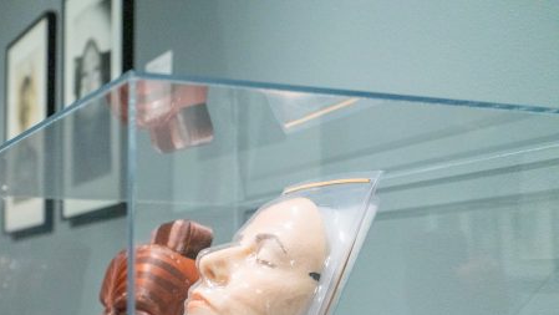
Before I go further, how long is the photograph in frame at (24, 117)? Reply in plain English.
At its longest, the photograph in frame at (24, 117) measures roughly 0.53 m.
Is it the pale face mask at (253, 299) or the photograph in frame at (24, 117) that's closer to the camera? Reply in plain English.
In this photo, of the pale face mask at (253, 299) and the photograph in frame at (24, 117), the one closer to the camera is the pale face mask.
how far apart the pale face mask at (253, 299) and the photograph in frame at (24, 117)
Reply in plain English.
Going straight from the pale face mask at (253, 299) to the photograph in frame at (24, 117) covers 2.22 m.
